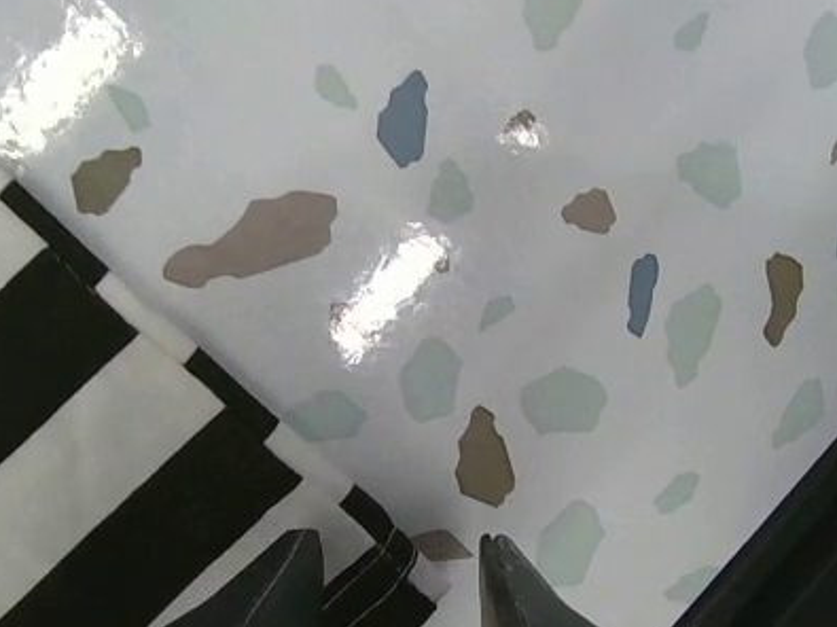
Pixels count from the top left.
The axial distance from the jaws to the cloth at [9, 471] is 0.2 inches.
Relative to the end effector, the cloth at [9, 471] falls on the left.
